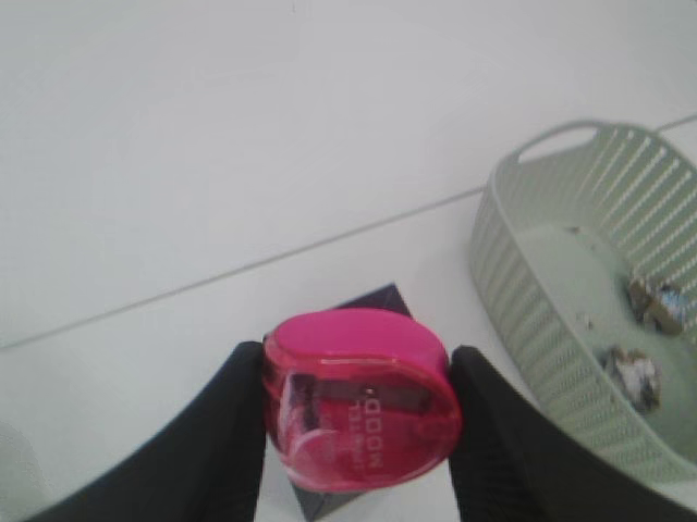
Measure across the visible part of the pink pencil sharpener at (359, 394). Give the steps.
Real size ~ 3.8 cm
Opposite edges: (268, 433), (446, 359)
Size in pixels = sqrt((446 - 268)**2 + (433 - 359)**2) = 193 px
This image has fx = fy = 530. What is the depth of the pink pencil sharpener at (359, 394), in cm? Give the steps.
Distance = focal length * real size / size in pixels = 530 * 3.8 / 193 = 10.4 cm
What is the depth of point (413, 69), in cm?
49.7
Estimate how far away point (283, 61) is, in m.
0.480
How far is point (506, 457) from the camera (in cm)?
7.6
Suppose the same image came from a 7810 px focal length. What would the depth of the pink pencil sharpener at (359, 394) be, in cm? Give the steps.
Distance = focal length * real size / size in pixels = 7810 * 3.8 / 193 = 153.8 cm
